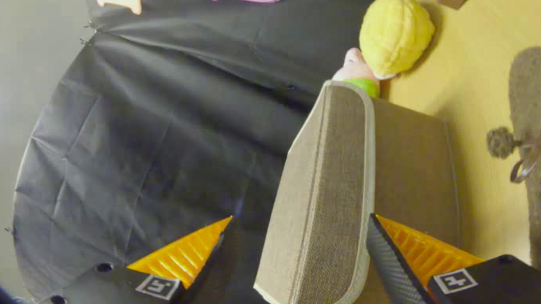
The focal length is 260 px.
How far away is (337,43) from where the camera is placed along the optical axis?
0.764 meters

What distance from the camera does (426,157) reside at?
239 millimetres

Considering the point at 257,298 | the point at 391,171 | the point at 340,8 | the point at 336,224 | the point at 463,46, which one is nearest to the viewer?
the point at 336,224

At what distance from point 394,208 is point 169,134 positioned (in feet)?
2.809

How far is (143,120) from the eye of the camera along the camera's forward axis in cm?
90.4

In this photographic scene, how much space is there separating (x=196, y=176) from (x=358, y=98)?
73.5 centimetres

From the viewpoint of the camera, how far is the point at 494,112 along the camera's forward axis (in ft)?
0.659

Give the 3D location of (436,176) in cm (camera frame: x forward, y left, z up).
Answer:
(22.9, -17.0, -3.4)

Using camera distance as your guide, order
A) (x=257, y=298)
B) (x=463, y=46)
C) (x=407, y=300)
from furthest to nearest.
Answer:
(x=257, y=298) → (x=463, y=46) → (x=407, y=300)

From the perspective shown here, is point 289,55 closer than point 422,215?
No

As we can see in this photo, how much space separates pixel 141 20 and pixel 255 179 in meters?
0.899

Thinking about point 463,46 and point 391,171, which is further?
point 463,46

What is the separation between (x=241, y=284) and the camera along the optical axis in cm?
75.8

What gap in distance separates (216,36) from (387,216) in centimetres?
93.8

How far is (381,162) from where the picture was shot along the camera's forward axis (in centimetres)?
22.2

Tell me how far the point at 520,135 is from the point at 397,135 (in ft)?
0.444

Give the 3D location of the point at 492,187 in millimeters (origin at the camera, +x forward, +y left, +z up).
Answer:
(192, -223, -53)

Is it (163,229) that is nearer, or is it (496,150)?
(496,150)

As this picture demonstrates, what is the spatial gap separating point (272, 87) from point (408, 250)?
93.4 cm

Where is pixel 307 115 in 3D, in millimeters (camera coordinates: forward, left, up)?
(957, -137, 157)

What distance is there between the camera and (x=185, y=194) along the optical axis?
2.800ft

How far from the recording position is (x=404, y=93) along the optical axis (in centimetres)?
40.9

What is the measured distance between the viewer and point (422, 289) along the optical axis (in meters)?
0.066
